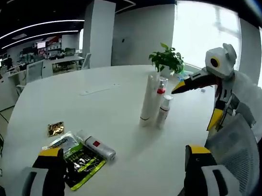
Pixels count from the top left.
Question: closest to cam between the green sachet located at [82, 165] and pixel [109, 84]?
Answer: green sachet located at [82, 165]

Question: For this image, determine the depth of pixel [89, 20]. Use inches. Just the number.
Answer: 84.7

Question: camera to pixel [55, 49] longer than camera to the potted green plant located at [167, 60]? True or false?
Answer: True.

